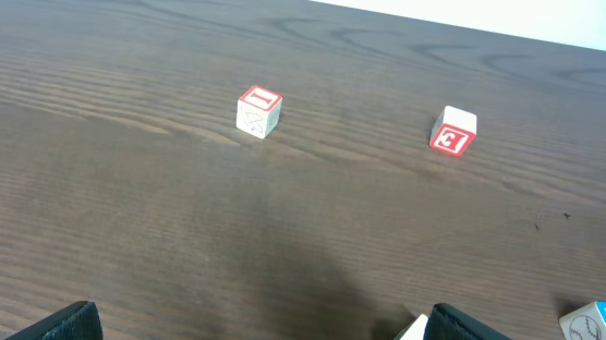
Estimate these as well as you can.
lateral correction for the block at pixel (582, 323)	right
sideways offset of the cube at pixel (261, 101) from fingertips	right: 0.1 cm
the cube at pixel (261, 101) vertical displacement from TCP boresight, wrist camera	up: 1.2 cm
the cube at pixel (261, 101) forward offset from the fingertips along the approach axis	23.8 cm
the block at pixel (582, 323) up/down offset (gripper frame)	down: 9.6 cm
